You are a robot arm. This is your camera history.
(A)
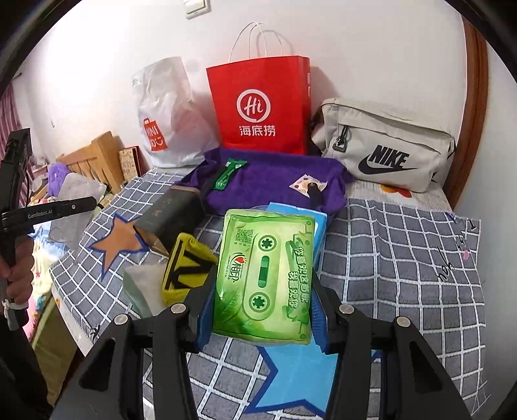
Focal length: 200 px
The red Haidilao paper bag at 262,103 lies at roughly 40.2 cm from the camera.
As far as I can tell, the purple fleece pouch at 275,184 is 43.1 cm from the camera.
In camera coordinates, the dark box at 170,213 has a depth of 30.4 cm.
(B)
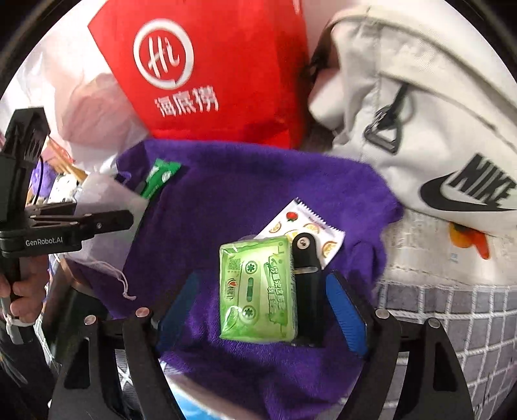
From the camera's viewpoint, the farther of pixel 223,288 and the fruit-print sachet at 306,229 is the fruit-print sachet at 306,229.
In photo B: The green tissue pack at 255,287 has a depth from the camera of 12.9 cm.
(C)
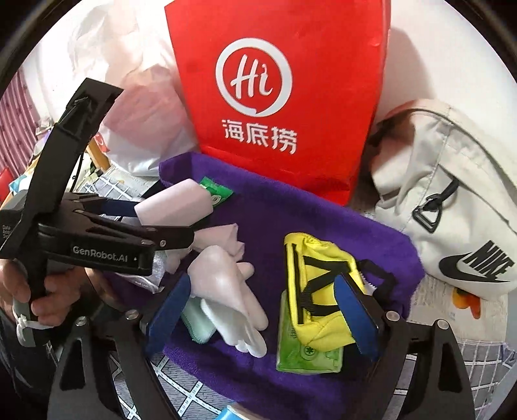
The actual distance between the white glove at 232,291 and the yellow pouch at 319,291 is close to 7.2 cm.
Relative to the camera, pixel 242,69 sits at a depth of 15.0 cm.
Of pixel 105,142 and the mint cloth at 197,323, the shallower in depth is the mint cloth at 197,323.
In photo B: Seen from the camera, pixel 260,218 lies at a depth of 19.0 cm.
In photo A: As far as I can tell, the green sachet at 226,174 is 46.8 cm from the camera.
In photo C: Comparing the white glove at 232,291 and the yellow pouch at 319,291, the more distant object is the yellow pouch.
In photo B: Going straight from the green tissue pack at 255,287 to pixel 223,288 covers 2.6 cm.
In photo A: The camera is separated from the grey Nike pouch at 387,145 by 34.5 cm.
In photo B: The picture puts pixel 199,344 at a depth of 13.7 cm.
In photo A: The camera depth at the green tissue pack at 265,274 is 9.7 cm.
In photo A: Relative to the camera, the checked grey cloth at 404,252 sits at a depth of 26.8 cm.
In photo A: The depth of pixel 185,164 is 52.7 cm.
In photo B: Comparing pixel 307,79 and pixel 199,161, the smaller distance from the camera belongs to pixel 307,79.
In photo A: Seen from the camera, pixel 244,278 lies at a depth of 9.7 cm.
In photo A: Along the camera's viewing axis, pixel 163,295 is 19.5 cm out.
